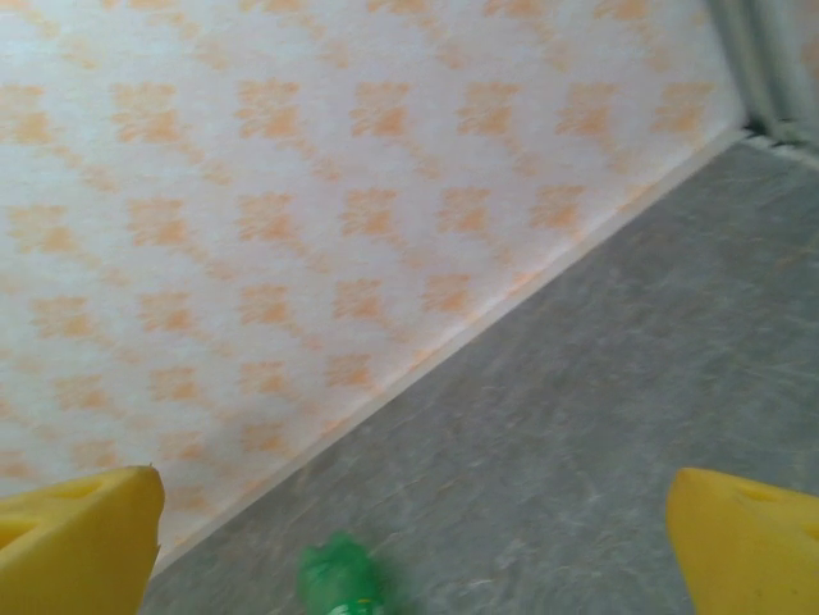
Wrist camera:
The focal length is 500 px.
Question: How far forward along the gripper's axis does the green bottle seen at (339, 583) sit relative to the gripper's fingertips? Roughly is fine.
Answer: About 17 cm

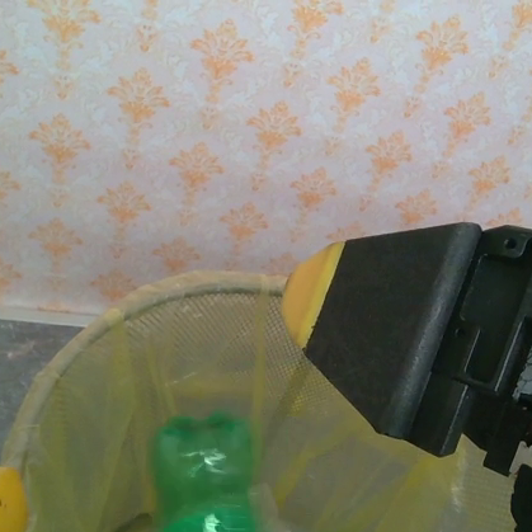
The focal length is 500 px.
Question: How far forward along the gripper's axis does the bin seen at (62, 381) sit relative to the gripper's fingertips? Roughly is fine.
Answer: About 13 cm

